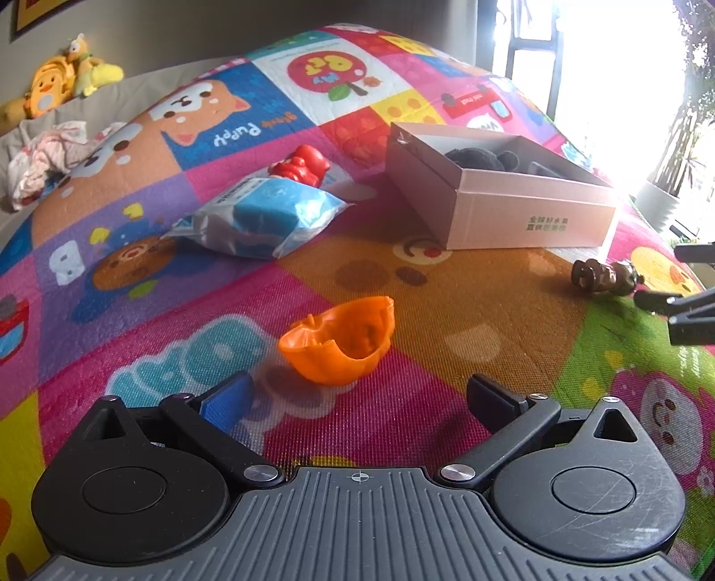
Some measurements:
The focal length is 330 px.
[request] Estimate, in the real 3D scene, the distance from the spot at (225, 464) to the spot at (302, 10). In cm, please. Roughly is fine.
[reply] 142cm
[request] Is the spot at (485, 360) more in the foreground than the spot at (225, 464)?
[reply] No
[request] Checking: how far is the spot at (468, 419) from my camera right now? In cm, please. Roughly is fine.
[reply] 14cm
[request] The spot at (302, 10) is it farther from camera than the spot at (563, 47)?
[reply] No
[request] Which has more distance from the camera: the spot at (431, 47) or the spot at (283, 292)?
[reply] The spot at (431, 47)
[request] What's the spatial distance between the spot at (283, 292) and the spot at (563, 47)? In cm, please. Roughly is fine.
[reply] 312cm
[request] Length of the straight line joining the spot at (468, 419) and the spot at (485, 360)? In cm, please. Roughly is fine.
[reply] 4cm
